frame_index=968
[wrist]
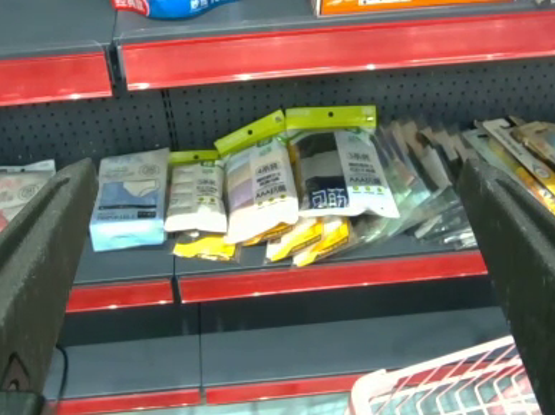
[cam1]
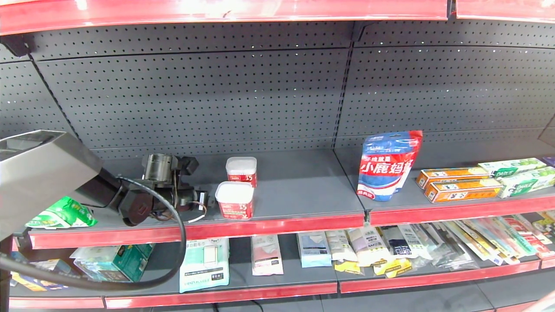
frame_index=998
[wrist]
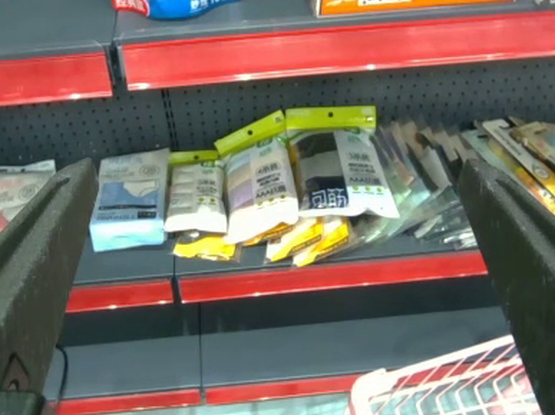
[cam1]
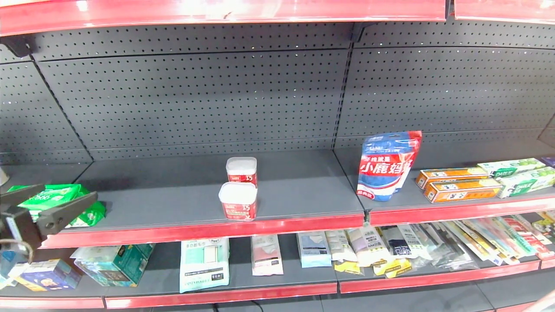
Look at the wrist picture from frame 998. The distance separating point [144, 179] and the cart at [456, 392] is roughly 735 mm.
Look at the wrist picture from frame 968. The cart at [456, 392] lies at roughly 974 mm from the camera.
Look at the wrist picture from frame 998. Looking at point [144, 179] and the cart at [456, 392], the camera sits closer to point [144, 179].
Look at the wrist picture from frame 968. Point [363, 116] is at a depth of 786 mm.
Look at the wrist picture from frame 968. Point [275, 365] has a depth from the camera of 1034 mm.
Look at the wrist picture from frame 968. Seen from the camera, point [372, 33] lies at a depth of 410 mm.
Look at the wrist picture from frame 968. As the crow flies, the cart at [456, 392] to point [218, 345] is 494 mm.
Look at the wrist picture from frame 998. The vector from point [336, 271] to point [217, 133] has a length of 342 mm.
